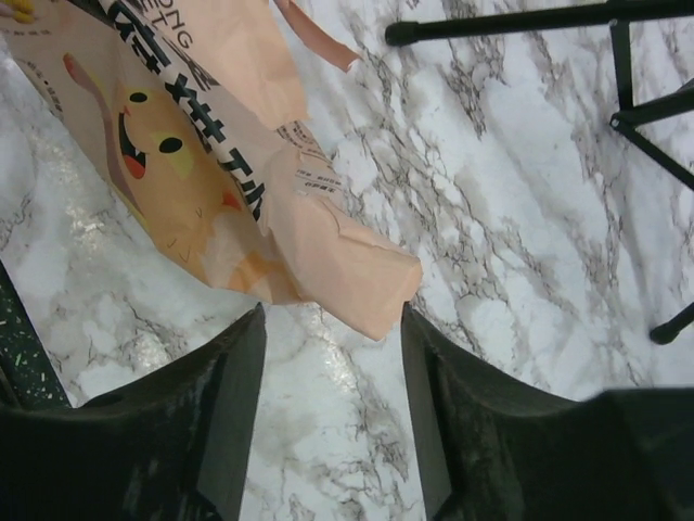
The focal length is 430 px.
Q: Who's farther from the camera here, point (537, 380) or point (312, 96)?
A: point (537, 380)
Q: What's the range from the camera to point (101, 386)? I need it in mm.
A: 302 millimeters
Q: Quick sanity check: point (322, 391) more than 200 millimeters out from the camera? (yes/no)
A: yes
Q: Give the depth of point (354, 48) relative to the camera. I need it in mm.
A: 340 millimeters
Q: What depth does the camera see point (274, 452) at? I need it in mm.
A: 338 millimeters
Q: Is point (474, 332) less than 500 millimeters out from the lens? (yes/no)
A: yes
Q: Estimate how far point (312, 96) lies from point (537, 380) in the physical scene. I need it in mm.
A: 328 millimeters
